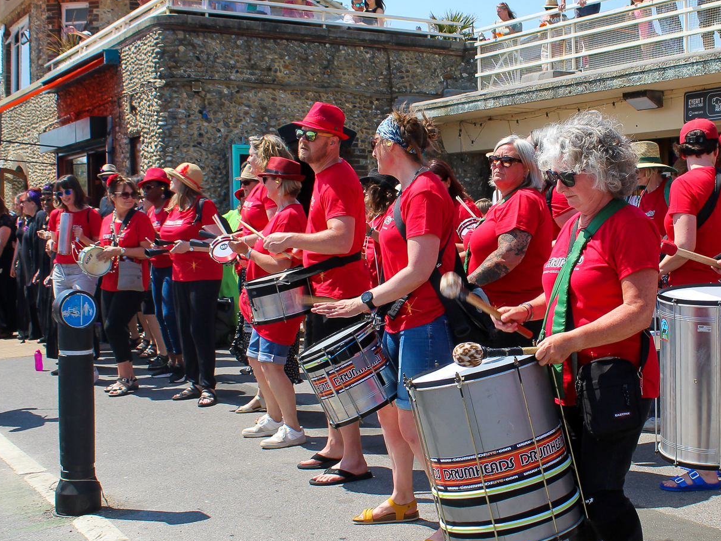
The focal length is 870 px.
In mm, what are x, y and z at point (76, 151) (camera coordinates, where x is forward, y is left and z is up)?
(20330, 6354, 2689)

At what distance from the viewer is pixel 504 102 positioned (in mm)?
14600

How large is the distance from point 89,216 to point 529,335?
628 cm

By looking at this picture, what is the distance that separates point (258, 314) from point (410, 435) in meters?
1.60

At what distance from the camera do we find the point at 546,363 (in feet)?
9.46

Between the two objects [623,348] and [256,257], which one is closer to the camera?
[623,348]

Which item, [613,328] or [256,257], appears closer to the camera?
[613,328]

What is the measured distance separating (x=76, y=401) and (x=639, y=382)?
10.2 ft

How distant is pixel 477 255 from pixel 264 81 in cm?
1312

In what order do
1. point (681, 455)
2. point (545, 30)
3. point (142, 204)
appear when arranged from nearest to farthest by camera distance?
point (681, 455), point (142, 204), point (545, 30)

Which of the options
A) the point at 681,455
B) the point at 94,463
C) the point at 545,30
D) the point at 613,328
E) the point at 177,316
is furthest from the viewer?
the point at 545,30

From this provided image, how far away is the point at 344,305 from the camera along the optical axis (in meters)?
4.18

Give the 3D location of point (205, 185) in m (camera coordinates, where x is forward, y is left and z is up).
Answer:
(16.37, 2.83, 1.57)

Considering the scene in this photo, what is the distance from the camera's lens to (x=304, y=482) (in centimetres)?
536

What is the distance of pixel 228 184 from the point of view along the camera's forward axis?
1675cm

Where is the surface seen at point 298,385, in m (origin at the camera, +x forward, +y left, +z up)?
(8.81, 0.61, -1.14)

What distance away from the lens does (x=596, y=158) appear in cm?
296

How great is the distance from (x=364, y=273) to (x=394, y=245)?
40.6 inches

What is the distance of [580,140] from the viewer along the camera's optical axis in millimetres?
2980

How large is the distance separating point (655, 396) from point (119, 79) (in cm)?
1659

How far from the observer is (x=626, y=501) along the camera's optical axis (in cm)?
295

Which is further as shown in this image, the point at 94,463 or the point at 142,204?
the point at 142,204

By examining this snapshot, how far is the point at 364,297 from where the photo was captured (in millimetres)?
4029
